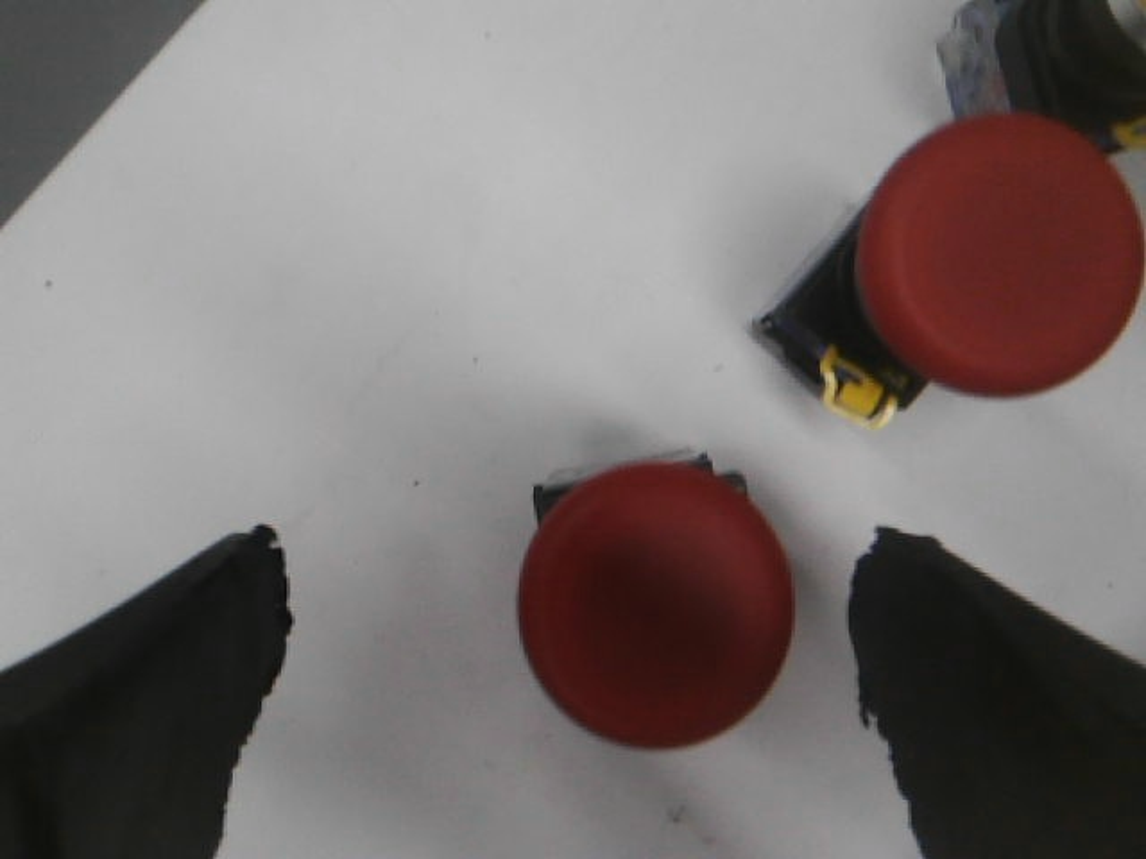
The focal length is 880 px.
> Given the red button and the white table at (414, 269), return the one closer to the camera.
The red button.
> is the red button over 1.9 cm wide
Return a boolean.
True
